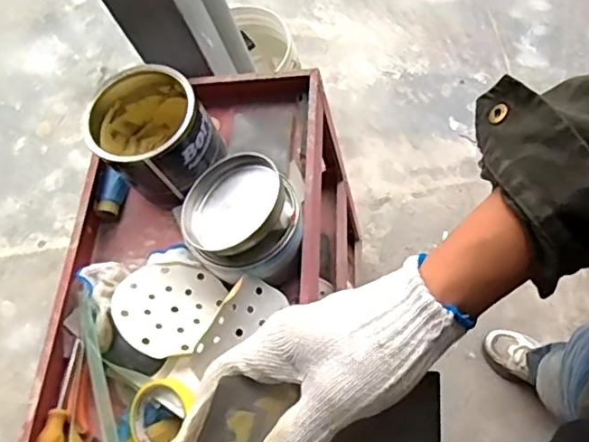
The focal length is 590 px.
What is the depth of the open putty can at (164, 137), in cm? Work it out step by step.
Endpoints: (106, 82), (204, 172)
Actual size ≈ 19.4 cm
Size in the image = √((204 - 106)² + (172 - 82)²) = 133 px
Distance = focal length · actual size / size in the image = 590 · 19.4 / 133 = 86.1 cm
